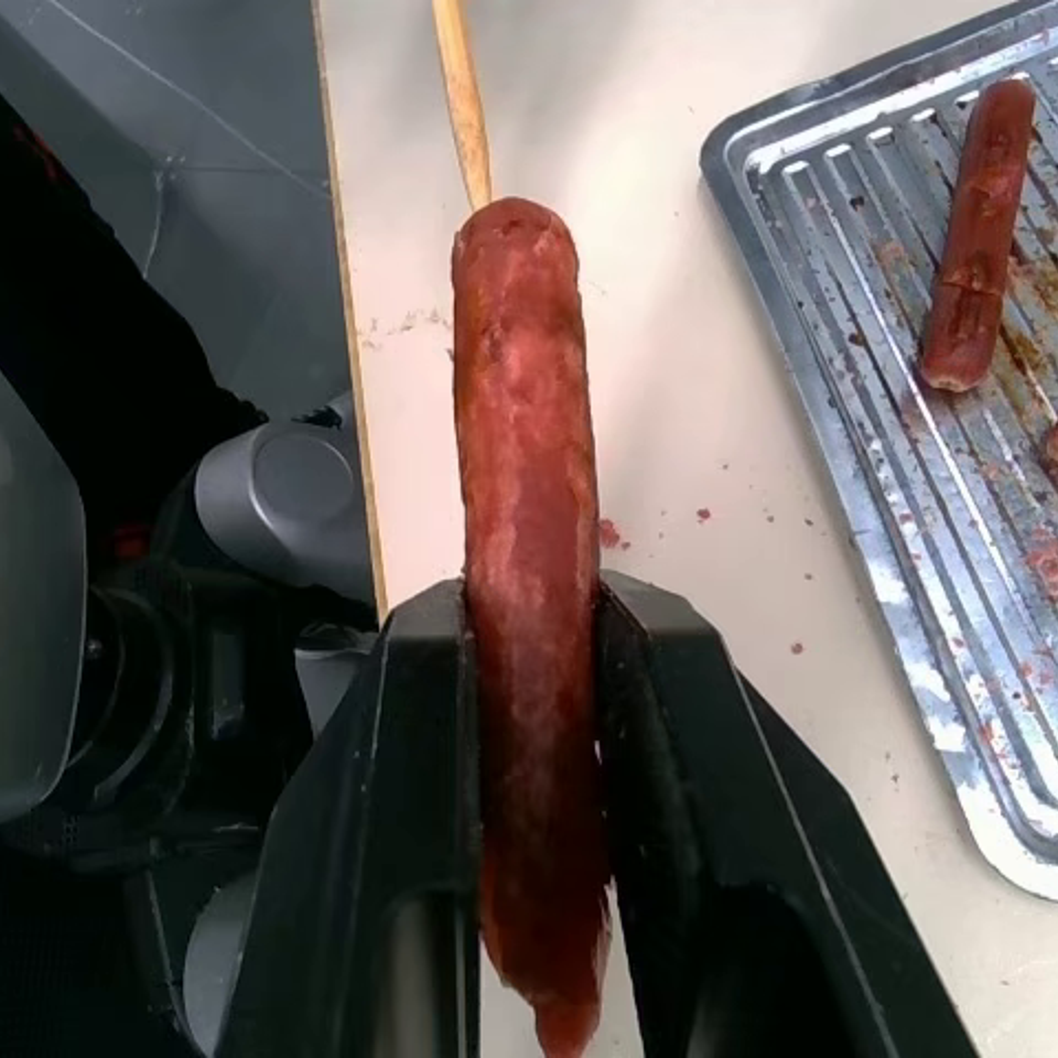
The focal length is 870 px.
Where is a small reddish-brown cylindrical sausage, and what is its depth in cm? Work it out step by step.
Position in the image: (959, 331)
Edges: (948, 227), (1011, 240)
Size in pixels = √((1011 − 948)² + (240 − 227)²) = 64 px
True size ≈ 1.6 cm
Depth = focal length × true size ÷ size in pixels = 870 × 1.6 ÷ 64 = 21.8 cm
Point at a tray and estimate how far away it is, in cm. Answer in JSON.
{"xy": [1043, 596], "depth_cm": 20.5}
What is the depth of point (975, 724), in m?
0.202
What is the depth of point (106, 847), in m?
0.344
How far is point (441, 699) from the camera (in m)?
0.068
